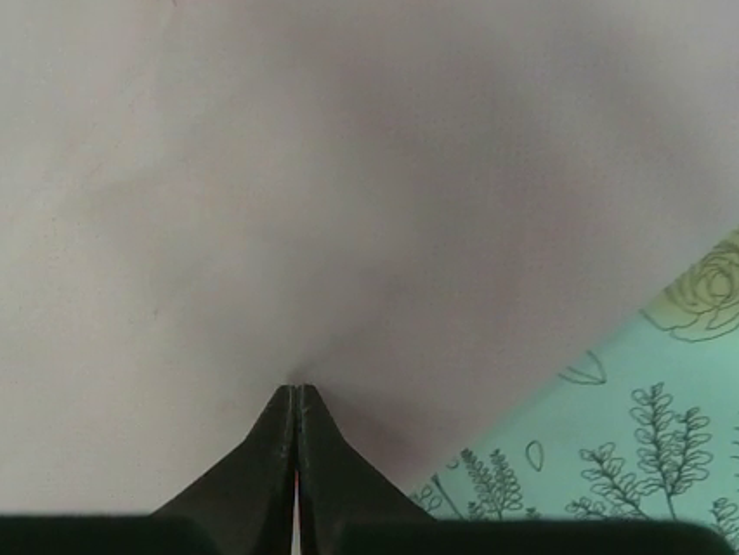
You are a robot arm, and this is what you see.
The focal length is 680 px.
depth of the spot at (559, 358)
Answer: Around 14.5cm.
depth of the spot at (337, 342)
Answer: Around 14.9cm.
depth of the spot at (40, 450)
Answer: Around 16.0cm.
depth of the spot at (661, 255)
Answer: Around 13.8cm.
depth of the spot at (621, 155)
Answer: Around 13.4cm.
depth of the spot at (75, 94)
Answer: Around 14.1cm.
